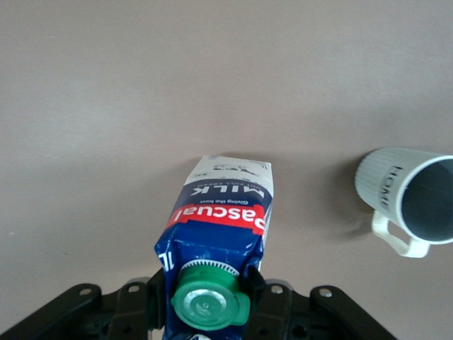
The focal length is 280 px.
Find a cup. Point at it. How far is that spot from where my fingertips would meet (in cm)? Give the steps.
Where the fingertips would meet: at (211, 276), depth ≈ 16.4 cm
Cup: at (400, 184), depth ≈ 24.5 cm
Forward = object depth - fingertip depth = 24.5 - 16.4 = 8.1 cm
Right of the fingertips ≈ 16.5 cm
Down from the fingertips ≈ -5.2 cm
Total distance = √(forward² + right² + down²) = √(8.1² + 16.5² + (-5.2)²) = 19.1 cm
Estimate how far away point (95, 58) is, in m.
0.316
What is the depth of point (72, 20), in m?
0.309
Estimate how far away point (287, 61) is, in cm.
31.2
